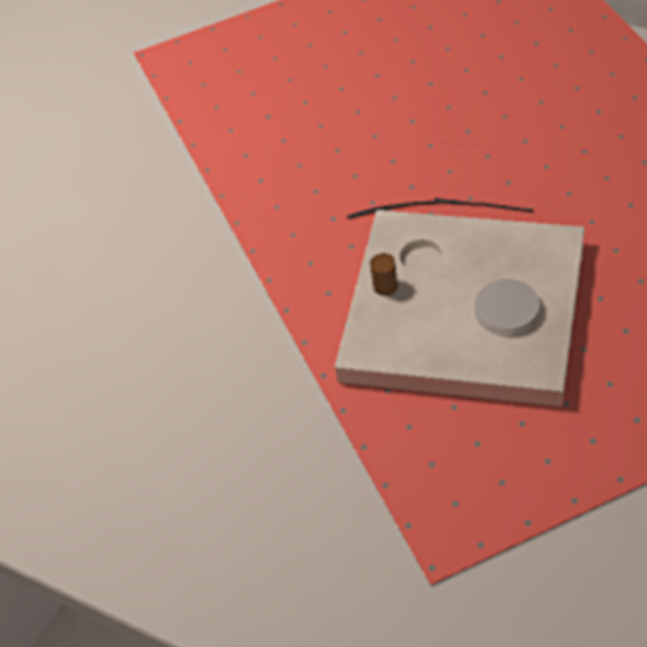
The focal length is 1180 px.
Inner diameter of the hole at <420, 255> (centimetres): 3.5
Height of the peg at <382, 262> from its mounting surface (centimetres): 2.9
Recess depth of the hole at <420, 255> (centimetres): 0.8
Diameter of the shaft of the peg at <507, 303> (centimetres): 5.0
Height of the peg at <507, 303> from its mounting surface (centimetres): 0.9
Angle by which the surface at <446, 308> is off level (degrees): 0
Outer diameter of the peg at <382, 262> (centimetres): 2.1
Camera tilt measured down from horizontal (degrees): 50
